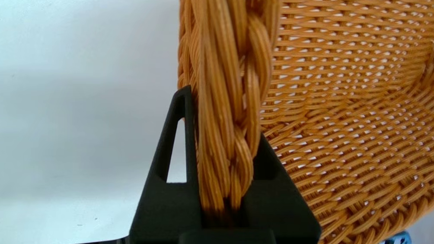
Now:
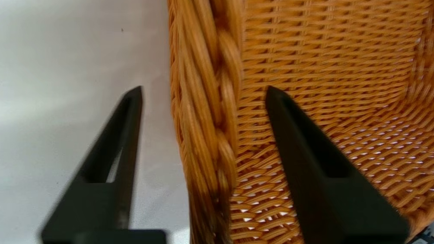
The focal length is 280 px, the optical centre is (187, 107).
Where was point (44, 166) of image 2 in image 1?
[170, 75]
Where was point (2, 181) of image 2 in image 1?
[152, 76]
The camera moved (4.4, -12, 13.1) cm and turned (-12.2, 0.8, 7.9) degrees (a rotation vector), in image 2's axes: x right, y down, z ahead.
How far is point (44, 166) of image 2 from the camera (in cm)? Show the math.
Match in image 1: (170, 75)
Lens distortion: small
Corrected for the turn = (170, 75) rotated by (12.2, -0.8, -7.9) degrees = (156, 15)
Shift in y = 15 − 166 = -151 px
Pixels from centre = 15 − 107 = -92 px
Depth = (focal length × move down − pixels from centre × move ahead) / shift = (280 × (-12) − (-92) × 13.1) / (-151) = (-3360 − (-1205.2)) / (-151) = -2154.8 / (-151) = 14.3 cm
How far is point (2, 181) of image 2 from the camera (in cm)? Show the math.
Match in image 1: (152, 76)
Lens distortion: small
Corrected for the turn = (152, 76) rotated by (12.2, -0.8, -7.9) degrees = (138, 19)
Shift in y = 19 − 181 = -162 px
Pixels from centre = 19 − 107 = -88 px
Depth = (focal length × move down − pixels from centre × move ahead) / shift = (280 × (-12) − (-88) × 13.1) / (-162) = (-3360 − (-1152.8)) / (-162) = -2207.2 / (-162) = 13.6 cm
